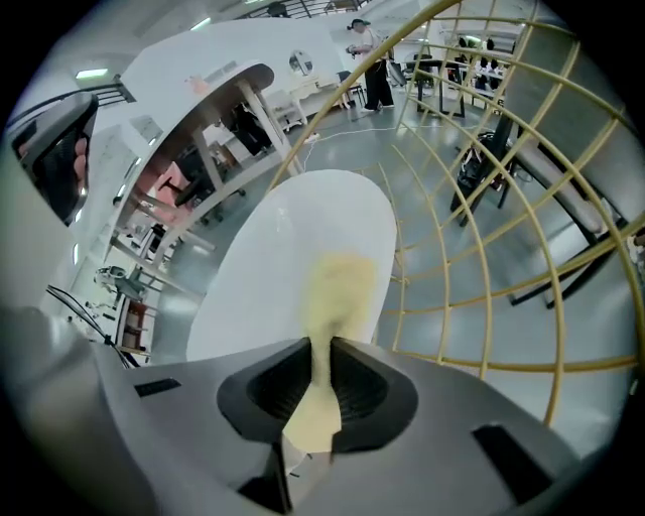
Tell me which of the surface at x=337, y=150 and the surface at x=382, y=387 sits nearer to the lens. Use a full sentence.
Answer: Of the surface at x=337, y=150 and the surface at x=382, y=387, the camera is closer to the surface at x=382, y=387.
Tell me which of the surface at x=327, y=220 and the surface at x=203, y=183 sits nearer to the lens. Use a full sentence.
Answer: Of the surface at x=327, y=220 and the surface at x=203, y=183, the camera is closer to the surface at x=327, y=220.
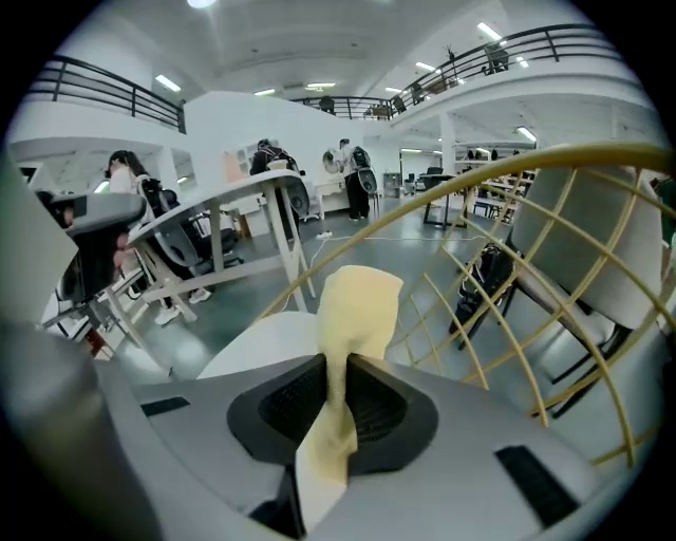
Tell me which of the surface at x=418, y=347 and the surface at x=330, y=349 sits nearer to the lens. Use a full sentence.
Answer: Of the surface at x=418, y=347 and the surface at x=330, y=349, the camera is closer to the surface at x=330, y=349.
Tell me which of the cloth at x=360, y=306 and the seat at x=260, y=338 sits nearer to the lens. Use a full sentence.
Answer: Of the cloth at x=360, y=306 and the seat at x=260, y=338, the camera is closer to the cloth.
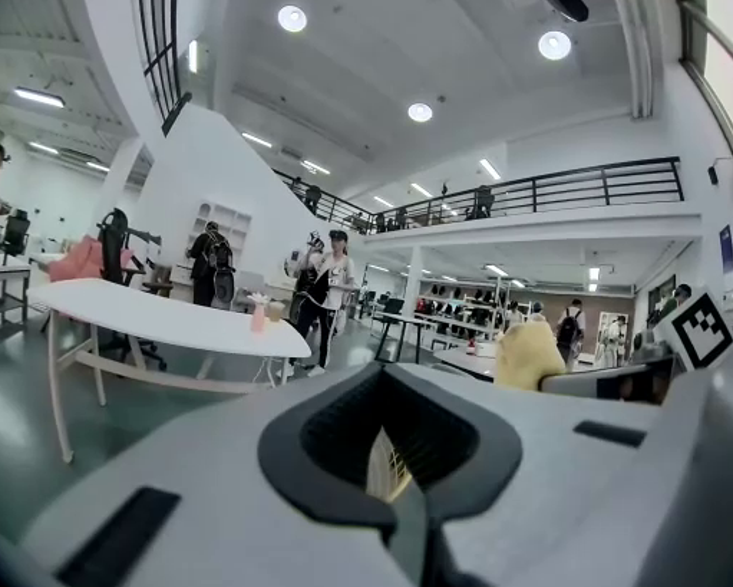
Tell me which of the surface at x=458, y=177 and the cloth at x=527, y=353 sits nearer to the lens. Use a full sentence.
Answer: Of the surface at x=458, y=177 and the cloth at x=527, y=353, the camera is closer to the cloth at x=527, y=353.
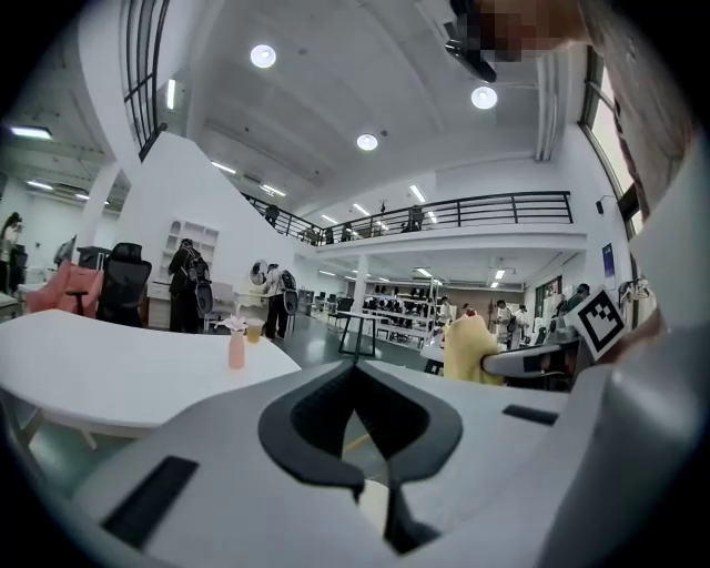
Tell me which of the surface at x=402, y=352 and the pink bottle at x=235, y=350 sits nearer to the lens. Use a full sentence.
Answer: Of the surface at x=402, y=352 and the pink bottle at x=235, y=350, the camera is closer to the pink bottle at x=235, y=350.
